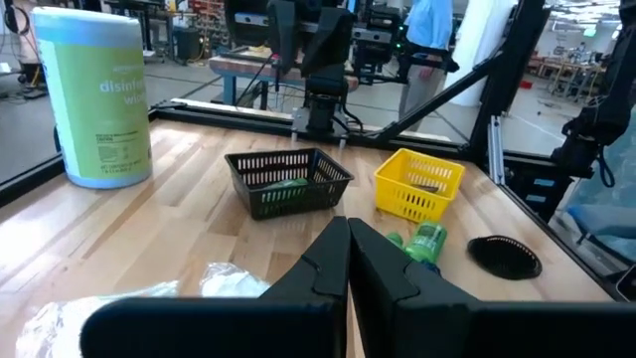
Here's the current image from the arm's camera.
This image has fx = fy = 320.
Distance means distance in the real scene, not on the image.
**How far is the spot at pixel x=487, y=36 from the spot at pixel x=182, y=62?**
It comes to 4.225 m.

**Give the 3D distance separating the spot at pixel x=187, y=240 and the spot at pixel x=244, y=29.**
About 0.245 m, straight-line.

**Say whether the spot at pixel x=306, y=61 sits closer to the lens than the spot at pixel x=40, y=224 does. (Y/N)**
Y.

